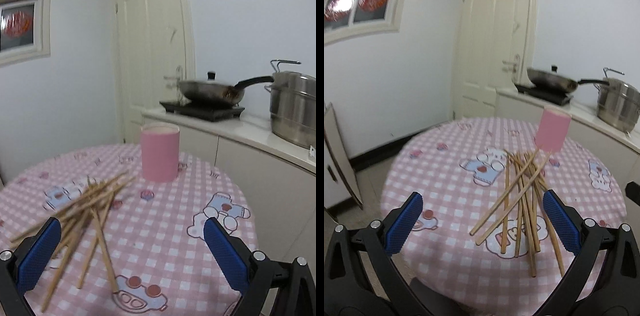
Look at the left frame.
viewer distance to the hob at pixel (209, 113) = 60 centimeters
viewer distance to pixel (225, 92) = 62 centimeters
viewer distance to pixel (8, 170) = 122 centimeters
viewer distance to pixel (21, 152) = 128 centimeters
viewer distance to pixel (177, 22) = 97 centimeters
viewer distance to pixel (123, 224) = 26 centimeters
